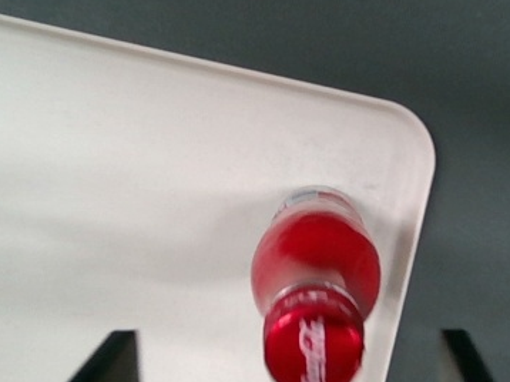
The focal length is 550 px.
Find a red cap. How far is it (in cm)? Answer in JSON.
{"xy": [315, 325], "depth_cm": 14.4}
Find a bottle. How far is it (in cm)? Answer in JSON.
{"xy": [315, 270], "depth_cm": 17.3}
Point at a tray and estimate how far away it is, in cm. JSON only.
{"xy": [64, 187], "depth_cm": 31.7}
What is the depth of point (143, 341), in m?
0.322
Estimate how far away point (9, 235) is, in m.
0.317
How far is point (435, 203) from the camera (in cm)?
32.4
